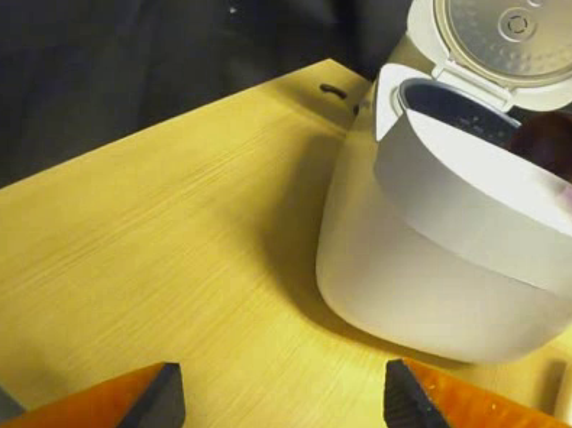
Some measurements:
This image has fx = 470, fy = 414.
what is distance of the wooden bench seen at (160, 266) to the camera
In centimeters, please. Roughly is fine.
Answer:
Estimated at 33 cm.
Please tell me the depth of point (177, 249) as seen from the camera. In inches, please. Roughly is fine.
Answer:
Depth: 14 in.
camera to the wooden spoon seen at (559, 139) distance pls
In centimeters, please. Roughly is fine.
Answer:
It's roughly 34 cm from the lens.
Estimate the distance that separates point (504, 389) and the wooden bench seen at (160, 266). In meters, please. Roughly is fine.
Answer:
Just about 0.32 m.
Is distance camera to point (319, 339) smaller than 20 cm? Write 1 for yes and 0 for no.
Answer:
0
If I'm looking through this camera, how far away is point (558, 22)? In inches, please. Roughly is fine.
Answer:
Around 16 in.
